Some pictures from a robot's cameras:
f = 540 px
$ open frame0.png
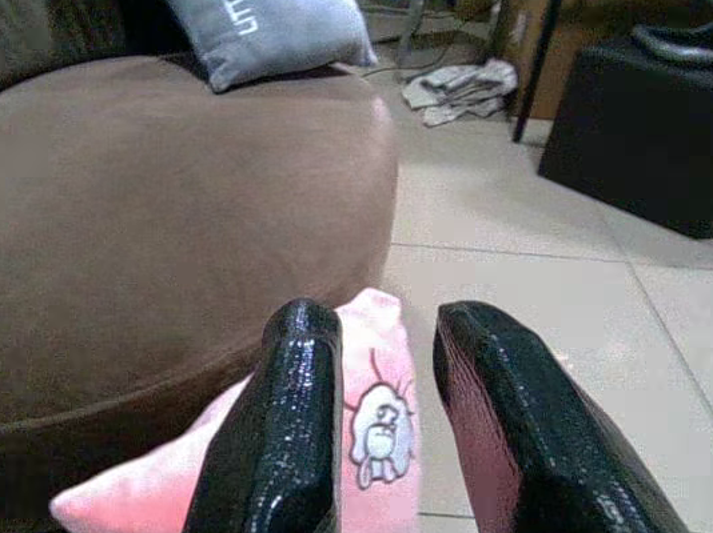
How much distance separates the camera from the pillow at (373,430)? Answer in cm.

36.7 cm

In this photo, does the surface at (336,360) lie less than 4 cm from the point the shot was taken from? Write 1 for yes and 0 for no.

0

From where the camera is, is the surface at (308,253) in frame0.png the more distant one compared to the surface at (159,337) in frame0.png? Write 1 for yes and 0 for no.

1

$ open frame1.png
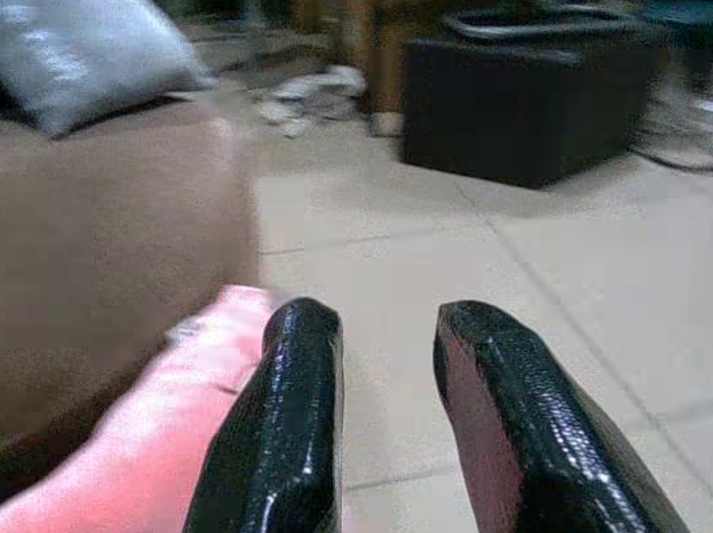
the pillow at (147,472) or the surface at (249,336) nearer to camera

the pillow at (147,472)

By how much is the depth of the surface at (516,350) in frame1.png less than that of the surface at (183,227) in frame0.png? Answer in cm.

36.6 cm

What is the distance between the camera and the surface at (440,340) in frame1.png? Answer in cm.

10.2 cm

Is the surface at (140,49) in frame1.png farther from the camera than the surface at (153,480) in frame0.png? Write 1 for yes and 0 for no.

1

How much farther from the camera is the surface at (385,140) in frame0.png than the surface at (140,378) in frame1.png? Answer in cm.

21.6 cm

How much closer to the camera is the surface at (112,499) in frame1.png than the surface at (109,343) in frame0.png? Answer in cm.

5.1 cm

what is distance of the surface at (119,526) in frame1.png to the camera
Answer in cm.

31.3 cm

